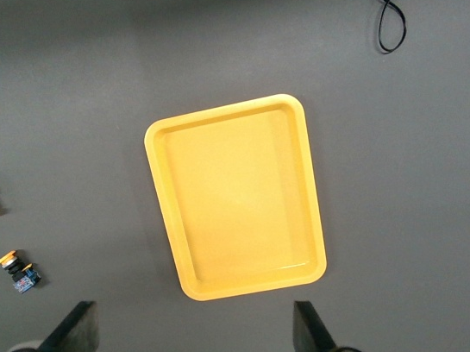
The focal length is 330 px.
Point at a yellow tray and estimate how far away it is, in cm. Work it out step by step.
Pixel: (234, 194)
Edge pixels: (220, 107), (259, 291)
Size in the image = sqrt((259 - 220)^2 + (291 - 107)^2) = 188 px
Physical size ≈ 33.5 cm
Distance from the camera = focal length * physical size / size in the image = 330 * 33.5 / 188 = 58.8 cm
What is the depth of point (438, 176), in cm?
57.2
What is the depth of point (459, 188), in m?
0.574
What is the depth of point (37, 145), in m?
0.604
